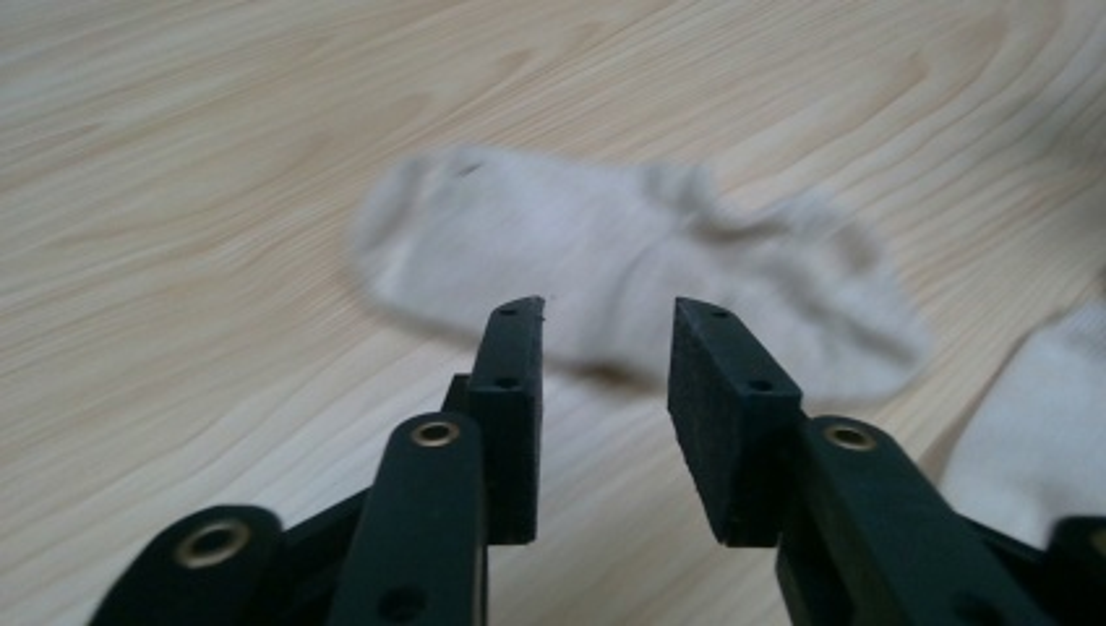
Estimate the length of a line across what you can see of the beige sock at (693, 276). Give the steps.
Actual size ~ 17.9 cm
Edge pixels: (356, 238), (906, 300)
Size in pixels = sqrt((906 - 356)**2 + (300 - 238)**2) = 553 px
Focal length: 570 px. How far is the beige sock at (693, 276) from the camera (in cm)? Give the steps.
Depth = focal length * actual size / size in pixels = 570 * 17.9 / 553 = 18.5 cm
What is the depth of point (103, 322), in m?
0.179
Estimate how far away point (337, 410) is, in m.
0.161
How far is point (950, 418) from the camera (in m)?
0.154
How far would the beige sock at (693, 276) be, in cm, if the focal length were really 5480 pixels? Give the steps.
Depth = focal length * actual size / size in pixels = 5480 * 17.9 / 553 = 177.4 cm
